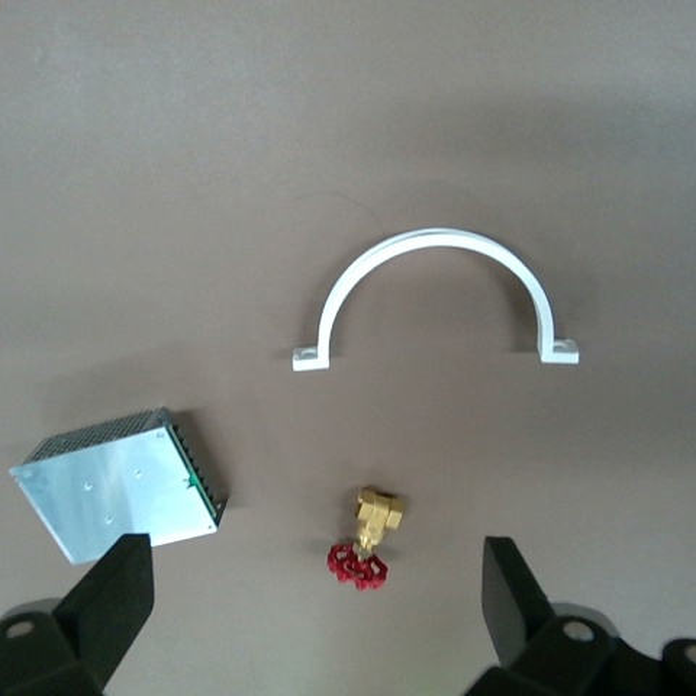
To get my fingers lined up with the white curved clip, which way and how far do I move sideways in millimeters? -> For the white curved clip: 154 mm right.
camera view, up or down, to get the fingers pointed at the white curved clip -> Up, in its own frame.
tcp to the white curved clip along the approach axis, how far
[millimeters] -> I'd say 233 mm.
